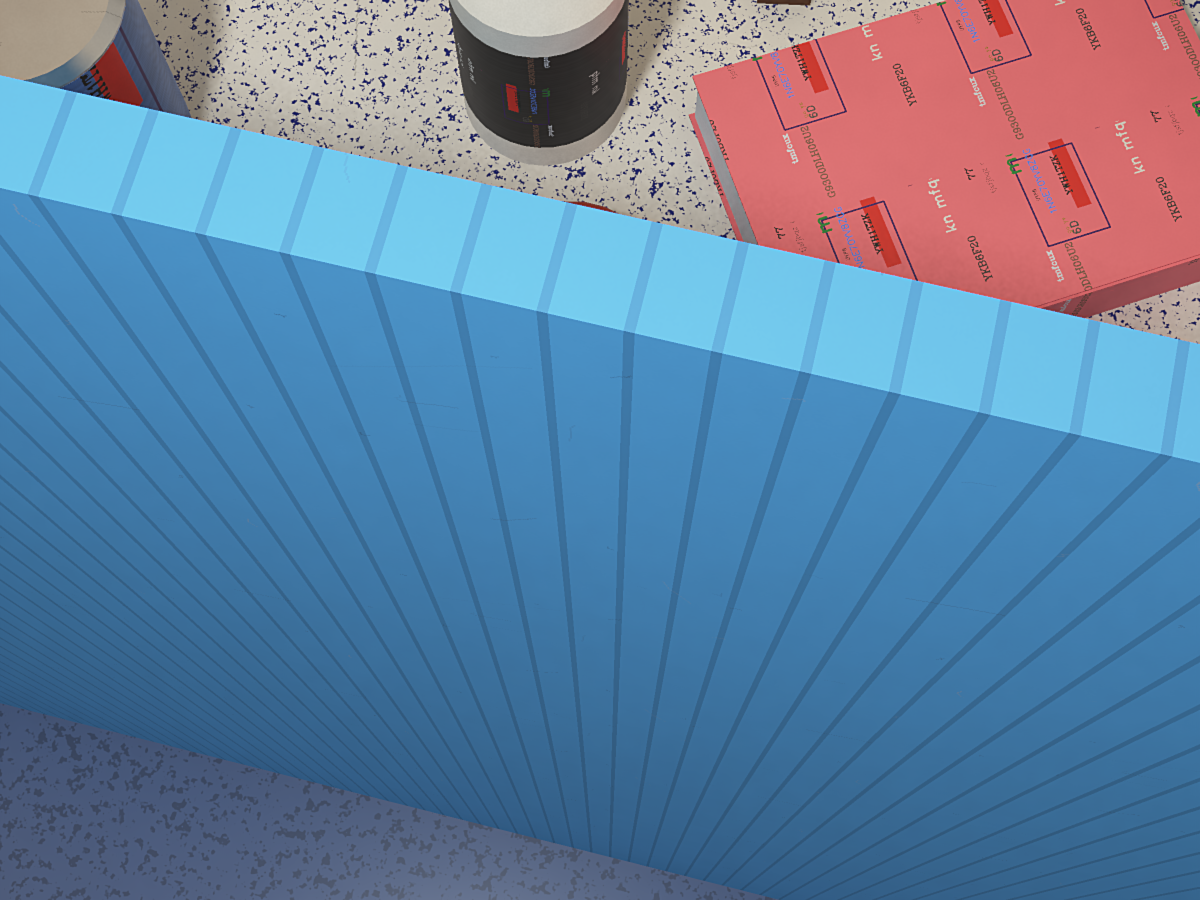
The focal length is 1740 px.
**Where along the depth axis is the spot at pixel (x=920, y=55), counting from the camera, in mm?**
It's roughly 658 millimeters from the lens.

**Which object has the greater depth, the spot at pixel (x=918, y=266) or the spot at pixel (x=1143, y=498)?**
The spot at pixel (x=918, y=266) is more distant.

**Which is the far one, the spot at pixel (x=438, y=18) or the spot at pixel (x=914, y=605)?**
The spot at pixel (x=438, y=18) is farther.

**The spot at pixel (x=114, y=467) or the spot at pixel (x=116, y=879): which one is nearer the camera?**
The spot at pixel (x=114, y=467), I think.

